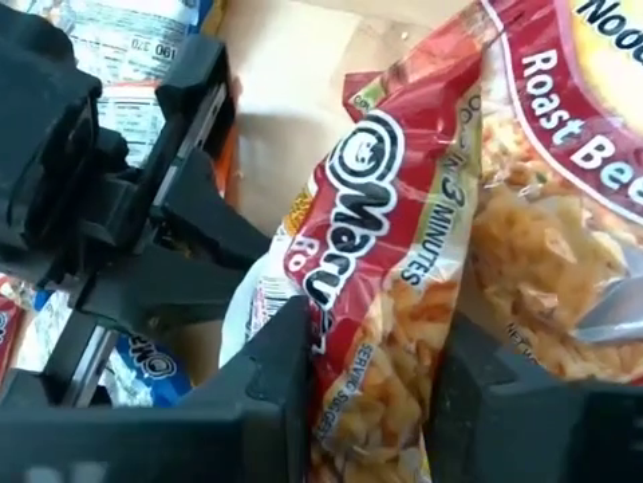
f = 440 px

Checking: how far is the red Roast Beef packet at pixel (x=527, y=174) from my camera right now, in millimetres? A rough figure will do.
Roughly 111mm.
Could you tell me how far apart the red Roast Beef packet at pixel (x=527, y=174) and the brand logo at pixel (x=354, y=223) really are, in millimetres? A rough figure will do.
Roughly 53mm.
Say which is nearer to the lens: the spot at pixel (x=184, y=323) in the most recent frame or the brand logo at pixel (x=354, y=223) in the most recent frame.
The brand logo at pixel (x=354, y=223) in the most recent frame.
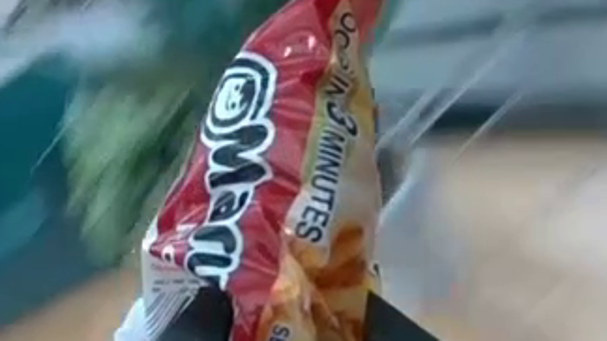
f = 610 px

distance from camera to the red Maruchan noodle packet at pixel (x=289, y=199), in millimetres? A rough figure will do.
Roughly 88mm.
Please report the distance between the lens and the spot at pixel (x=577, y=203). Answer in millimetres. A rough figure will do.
Roughly 339mm.
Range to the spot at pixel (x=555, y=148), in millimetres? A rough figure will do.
Roughly 370mm.
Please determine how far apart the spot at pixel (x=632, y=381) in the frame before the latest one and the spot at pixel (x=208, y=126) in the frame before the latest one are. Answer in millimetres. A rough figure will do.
Roughly 178mm.
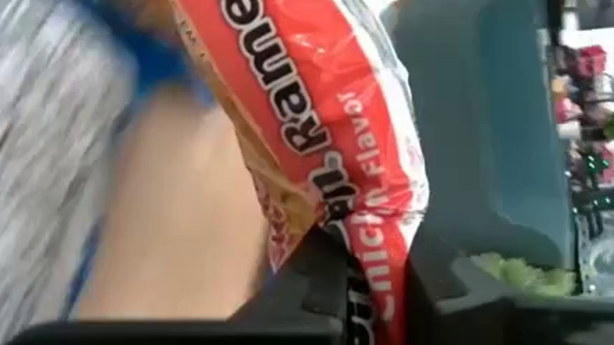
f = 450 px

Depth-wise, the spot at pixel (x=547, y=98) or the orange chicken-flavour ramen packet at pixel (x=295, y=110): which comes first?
The orange chicken-flavour ramen packet at pixel (x=295, y=110).
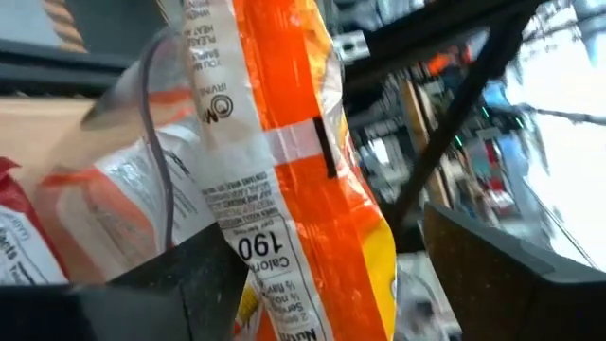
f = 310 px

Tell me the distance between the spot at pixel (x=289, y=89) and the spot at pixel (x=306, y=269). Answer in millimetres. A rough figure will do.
Roughly 44mm.
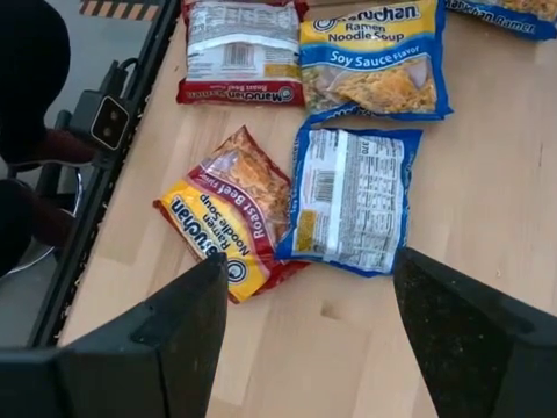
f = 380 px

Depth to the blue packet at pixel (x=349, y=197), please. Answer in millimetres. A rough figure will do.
Roughly 321mm.
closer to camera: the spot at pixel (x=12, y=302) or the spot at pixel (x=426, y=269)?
The spot at pixel (x=426, y=269).
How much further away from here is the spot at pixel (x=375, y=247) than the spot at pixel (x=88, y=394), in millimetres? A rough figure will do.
Roughly 274mm.
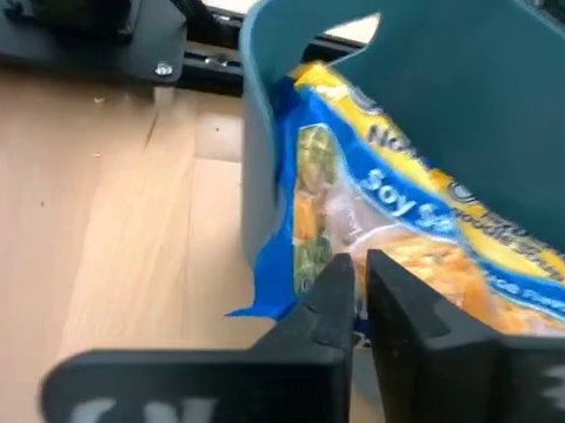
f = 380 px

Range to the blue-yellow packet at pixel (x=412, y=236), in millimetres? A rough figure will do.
Roughly 122mm.
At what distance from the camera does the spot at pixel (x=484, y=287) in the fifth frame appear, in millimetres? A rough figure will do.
Roughly 80mm.
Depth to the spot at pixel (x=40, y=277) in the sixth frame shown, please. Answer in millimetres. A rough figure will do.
Roughly 178mm.
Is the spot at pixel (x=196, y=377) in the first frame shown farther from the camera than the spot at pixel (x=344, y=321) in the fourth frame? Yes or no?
Yes.
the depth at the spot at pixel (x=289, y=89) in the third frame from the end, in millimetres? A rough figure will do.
Roughly 74mm.
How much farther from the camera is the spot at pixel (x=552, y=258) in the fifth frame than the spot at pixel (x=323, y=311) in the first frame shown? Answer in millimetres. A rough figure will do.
245mm.
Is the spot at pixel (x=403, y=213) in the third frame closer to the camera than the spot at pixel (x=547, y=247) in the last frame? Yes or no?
Yes.
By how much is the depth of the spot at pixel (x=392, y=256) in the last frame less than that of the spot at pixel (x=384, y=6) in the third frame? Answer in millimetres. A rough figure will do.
296mm.
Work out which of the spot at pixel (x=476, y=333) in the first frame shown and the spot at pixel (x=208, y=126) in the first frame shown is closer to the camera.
The spot at pixel (x=476, y=333) in the first frame shown.
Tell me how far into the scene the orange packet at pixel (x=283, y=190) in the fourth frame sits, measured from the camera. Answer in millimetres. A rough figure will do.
Roughly 75mm.
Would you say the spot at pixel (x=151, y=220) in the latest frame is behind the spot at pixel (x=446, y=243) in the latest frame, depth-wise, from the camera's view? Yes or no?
Yes.
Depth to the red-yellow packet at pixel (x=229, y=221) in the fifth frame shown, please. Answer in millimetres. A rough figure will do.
Roughly 329mm.
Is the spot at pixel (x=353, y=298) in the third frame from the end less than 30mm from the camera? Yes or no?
No.
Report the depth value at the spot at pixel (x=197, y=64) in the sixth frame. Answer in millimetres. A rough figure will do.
Roughly 260mm.
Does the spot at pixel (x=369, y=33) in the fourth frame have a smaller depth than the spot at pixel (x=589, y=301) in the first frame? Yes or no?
No.
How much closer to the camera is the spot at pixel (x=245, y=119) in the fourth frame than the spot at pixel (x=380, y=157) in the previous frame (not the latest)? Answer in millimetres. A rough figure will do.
258mm.
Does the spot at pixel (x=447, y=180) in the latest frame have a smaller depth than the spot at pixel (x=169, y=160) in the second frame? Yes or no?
Yes.
